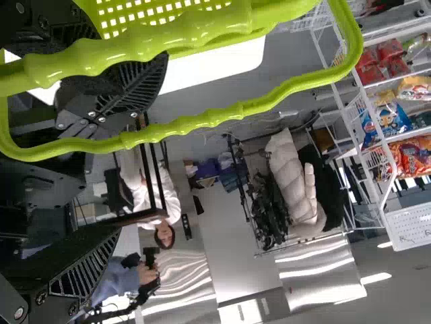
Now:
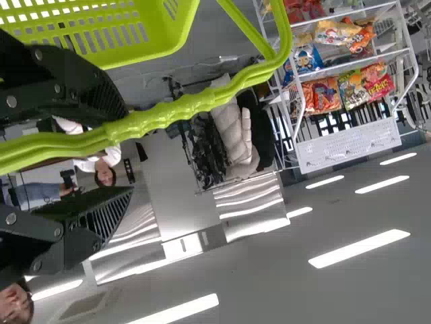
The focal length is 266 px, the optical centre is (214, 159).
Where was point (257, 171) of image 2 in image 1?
[324, 231]
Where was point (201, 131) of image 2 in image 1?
[260, 188]
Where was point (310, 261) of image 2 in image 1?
out of view
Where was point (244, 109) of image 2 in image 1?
[306, 164]
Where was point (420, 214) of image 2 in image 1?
out of view
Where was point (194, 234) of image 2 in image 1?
[252, 300]
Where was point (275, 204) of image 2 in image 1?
[346, 270]
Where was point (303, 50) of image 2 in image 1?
[385, 109]
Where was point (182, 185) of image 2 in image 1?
[239, 242]
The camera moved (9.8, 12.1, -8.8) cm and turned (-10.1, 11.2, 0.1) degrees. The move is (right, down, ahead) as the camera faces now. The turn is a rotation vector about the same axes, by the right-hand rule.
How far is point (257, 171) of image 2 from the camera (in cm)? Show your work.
Match in image 1: (324, 231)
Lens distortion: small
With the camera's turn undone = (324, 231) rotated by (10.1, -11.2, -0.1) degrees = (265, 180)
Shift in y = 180 - 171 = 9 px, too small to triangulate
Estimated depth ≈ 358.2 cm
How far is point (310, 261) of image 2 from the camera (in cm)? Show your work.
Match in image 1: out of view, so can't triangulate
Estimated depth ≈ 318.1 cm
